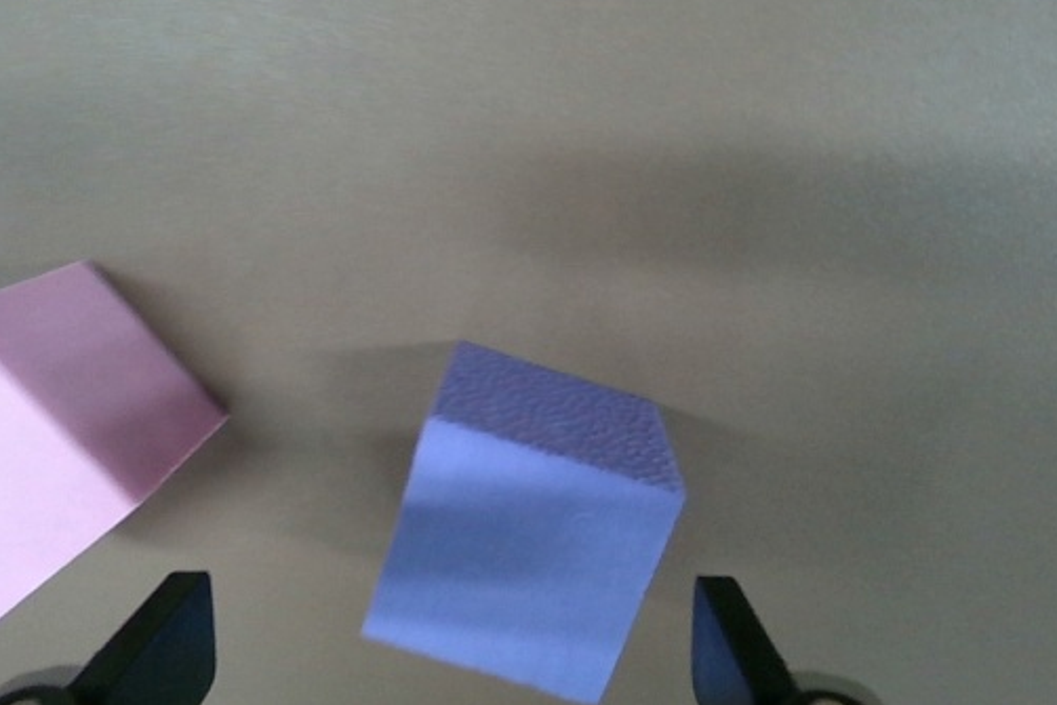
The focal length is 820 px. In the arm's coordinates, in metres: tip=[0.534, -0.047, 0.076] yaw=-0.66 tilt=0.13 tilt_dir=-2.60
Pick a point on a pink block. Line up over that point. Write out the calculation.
Pink block: at (3, 432)
Going straight down, the gripper lands at: (463, 564)
Gap right in the picture: about -0.104 m
Gap up in the picture: about 0.032 m
Picture right, in the arm's axes = (cos(yaw), sin(yaw)) = (cos(-0.66), sin(-0.66)) = (0.790, -0.613)
Picture up, in the arm's axes = (-sin(yaw), cos(yaw)) = (0.613, 0.790)
Move = gap right * picture right + gap up * picture up = -0.104 * (0.790, -0.613) + 0.032 * (0.613, 0.790) = (-0.063, 0.089) m
Target = tip + move = (0.534, -0.047) + (-0.063, 0.089) = (0.471, 0.042) m
Length of the move = sqrt((-0.063)^2 + 0.089^2) = 0.109 m
Lined up before moving (within 0.02 m)? 0.109 >= 0.02, so no
